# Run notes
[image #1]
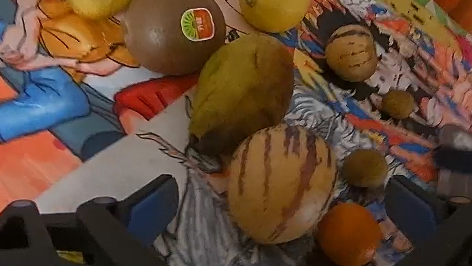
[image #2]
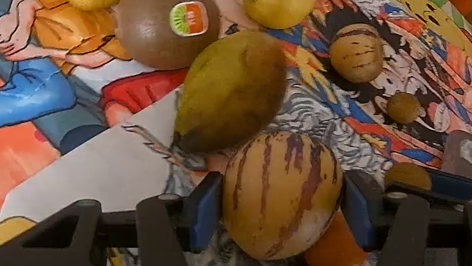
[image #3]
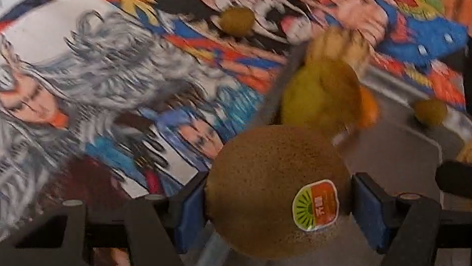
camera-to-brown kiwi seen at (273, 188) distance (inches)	4.8
